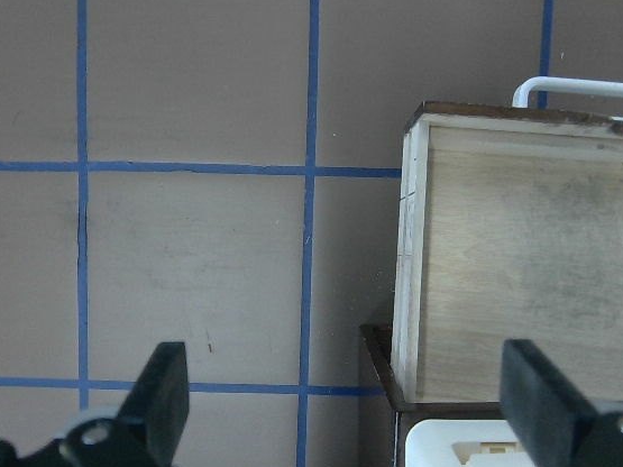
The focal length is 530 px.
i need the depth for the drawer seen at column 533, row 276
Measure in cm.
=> Around 44.3 cm
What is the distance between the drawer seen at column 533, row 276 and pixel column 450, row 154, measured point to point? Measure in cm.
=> Around 12.4 cm
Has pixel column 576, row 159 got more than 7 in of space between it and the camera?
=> Yes
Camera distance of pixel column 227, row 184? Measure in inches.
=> Around 21.6 in
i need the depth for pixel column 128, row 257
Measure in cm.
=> Around 55.5 cm
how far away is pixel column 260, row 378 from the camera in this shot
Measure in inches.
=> Around 22.4 in
